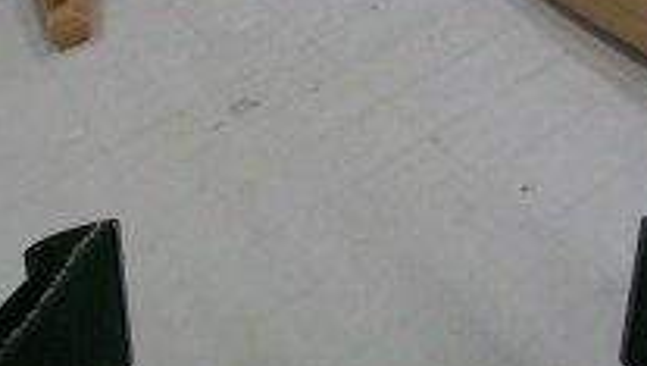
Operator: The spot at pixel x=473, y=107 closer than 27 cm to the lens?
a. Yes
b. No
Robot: a
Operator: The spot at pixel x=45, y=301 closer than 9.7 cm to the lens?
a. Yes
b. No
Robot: a
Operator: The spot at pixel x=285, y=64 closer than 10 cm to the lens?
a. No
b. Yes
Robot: a
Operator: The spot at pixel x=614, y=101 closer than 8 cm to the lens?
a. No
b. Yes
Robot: a
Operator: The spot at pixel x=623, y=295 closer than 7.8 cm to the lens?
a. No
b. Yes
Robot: a
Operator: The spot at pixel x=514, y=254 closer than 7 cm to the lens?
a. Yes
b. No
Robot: b
